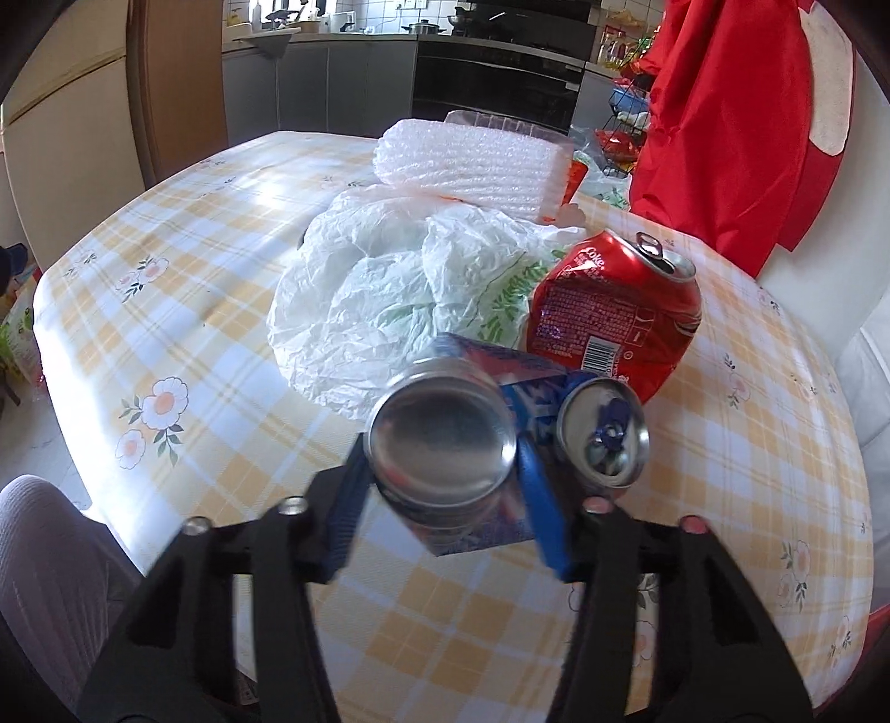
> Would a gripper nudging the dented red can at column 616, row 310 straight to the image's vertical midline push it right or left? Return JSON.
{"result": "left"}
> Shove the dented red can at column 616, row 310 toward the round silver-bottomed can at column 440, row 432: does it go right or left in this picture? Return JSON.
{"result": "left"}
